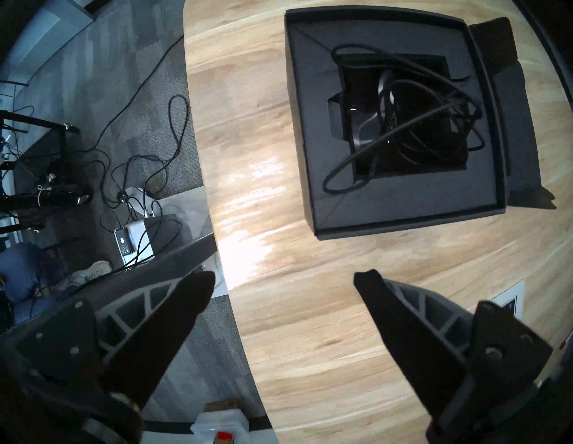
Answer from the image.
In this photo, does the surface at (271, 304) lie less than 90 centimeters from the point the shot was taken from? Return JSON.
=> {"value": true}
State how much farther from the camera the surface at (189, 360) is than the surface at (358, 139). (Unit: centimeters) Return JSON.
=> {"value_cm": 99.5}
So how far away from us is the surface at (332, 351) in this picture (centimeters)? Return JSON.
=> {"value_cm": 37.3}
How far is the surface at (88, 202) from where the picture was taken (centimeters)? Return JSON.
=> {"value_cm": 112.5}
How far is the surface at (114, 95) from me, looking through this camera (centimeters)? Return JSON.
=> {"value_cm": 106.7}
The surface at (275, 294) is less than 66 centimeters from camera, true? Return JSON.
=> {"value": true}
